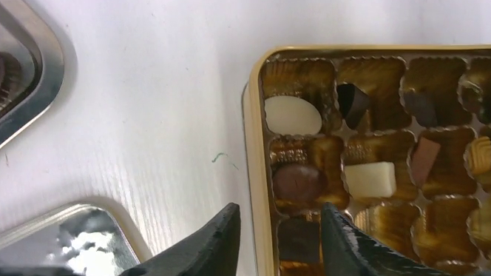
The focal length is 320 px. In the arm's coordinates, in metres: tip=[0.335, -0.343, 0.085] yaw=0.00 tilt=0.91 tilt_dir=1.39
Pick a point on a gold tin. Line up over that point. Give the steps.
Gold tin: pixel (462, 223)
Going straight down, the gripper lands at: (272, 205)
Error right in the image ~ 0.127 m
Error up in the image ~ -0.017 m
Image right, in the arm's axes = (cos(yaw), sin(yaw)) = (cos(0.00), sin(0.00)) = (1.000, 0.000)
Image up, in the arm's axes = (-sin(yaw), cos(yaw)) = (0.000, 1.000)
Move = error right * image right + error up * image up = 0.127 * (1.000, 0.000) + (-0.017) * (0.000, 1.000) = (0.127, -0.017) m
New position = tip + move = (0.335, -0.343) + (0.127, -0.017) = (0.462, -0.360) m
Length of the move = sqrt(0.127**2 + (-0.017)**2) = 0.128 m
Lined up before the move (within 0.02 m)? 0.128 >= 0.02, so no
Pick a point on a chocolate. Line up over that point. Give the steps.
Chocolate: pixel (299, 181)
Going straight down, the gripper lands at: (272, 205)
Error right in the image ~ 0.020 m
Error up in the image ~ 0.012 m
Image right, in the arm's axes = (cos(yaw), sin(yaw)) = (cos(0.00), sin(0.00)) = (1.000, 0.000)
Image up, in the arm's axes = (-sin(yaw), cos(yaw)) = (0.000, 1.000)
Move = error right * image right + error up * image up = 0.020 * (1.000, 0.000) + 0.012 * (0.000, 1.000) = (0.020, 0.012) m
New position = tip + move = (0.335, -0.343) + (0.020, 0.012) = (0.355, -0.331) m
Length of the move = sqrt(0.020**2 + 0.012**2) = 0.023 m
Lined up before the move (within 0.02 m)? 0.023 >= 0.02, so no
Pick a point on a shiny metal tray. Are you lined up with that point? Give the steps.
Shiny metal tray: pixel (5, 28)
Going straight down, the gripper lands at: (272, 205)
Error right in the image ~ -0.146 m
Error up in the image ~ 0.102 m
Image right, in the arm's axes = (cos(yaw), sin(yaw)) = (cos(0.00), sin(0.00)) = (1.000, 0.000)
Image up, in the arm's axes = (-sin(yaw), cos(yaw)) = (0.000, 1.000)
Move = error right * image right + error up * image up = -0.146 * (1.000, 0.000) + 0.102 * (0.000, 1.000) = (-0.146, 0.102) m
New position = tip + move = (0.335, -0.343) + (-0.146, 0.102) = (0.189, -0.241) m
Length of the move = sqrt((-0.146)**2 + 0.102**2) = 0.178 m
Lined up (within 0.02 m)? 0.178 >= 0.02, so no
